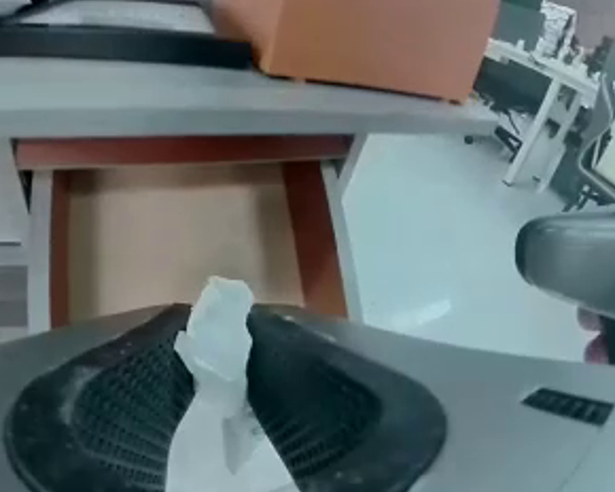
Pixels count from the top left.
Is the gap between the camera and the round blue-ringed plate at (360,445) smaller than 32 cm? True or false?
No round blue-ringed plate in this image.
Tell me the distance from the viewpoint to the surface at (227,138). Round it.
Around 16 cm.
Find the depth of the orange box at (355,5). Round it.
Around 12 cm.
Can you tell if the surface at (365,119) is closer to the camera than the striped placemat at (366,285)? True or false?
Not in this picture.
